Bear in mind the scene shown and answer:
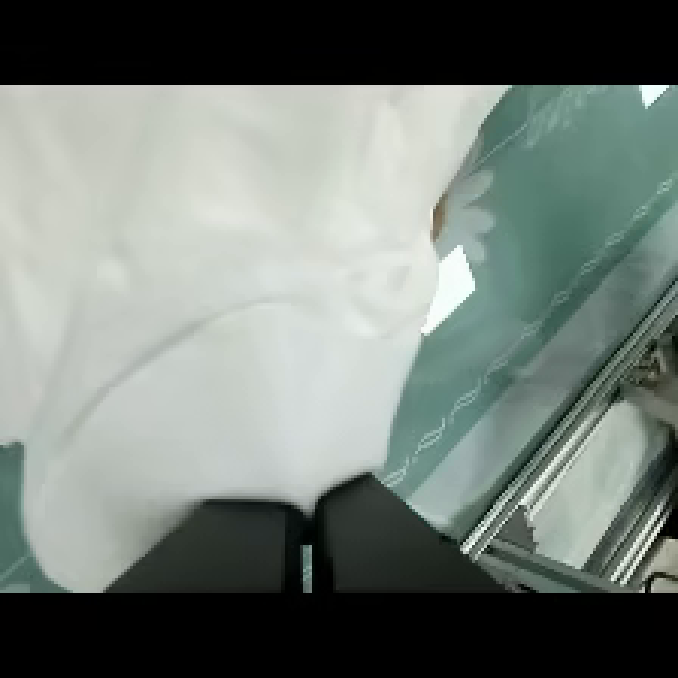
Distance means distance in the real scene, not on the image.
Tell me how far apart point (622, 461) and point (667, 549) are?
12.0cm

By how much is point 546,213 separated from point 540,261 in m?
0.03

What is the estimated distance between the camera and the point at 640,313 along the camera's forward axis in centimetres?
53.8

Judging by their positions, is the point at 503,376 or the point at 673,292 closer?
the point at 503,376

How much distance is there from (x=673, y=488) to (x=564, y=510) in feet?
0.51

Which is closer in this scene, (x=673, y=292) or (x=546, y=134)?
(x=546, y=134)

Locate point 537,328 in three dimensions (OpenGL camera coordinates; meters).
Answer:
(0.140, 0.014, -0.460)

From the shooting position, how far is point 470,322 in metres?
0.42

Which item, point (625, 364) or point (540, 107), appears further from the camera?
point (625, 364)

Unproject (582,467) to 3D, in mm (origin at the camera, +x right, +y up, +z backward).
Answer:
(187, -82, -510)

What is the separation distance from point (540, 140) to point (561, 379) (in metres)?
0.16

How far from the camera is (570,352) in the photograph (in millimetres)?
486

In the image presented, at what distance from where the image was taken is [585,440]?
498 mm

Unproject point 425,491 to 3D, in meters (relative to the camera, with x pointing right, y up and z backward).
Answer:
(0.062, -0.080, -0.414)

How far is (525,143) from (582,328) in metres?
0.14

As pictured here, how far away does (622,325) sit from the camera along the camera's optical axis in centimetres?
52.4

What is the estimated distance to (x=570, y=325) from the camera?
48.2 cm

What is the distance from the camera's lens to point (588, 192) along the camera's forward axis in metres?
0.47

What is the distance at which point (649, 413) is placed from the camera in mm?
562

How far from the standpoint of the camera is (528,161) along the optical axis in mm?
430

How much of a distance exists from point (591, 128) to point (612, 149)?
0.03 metres
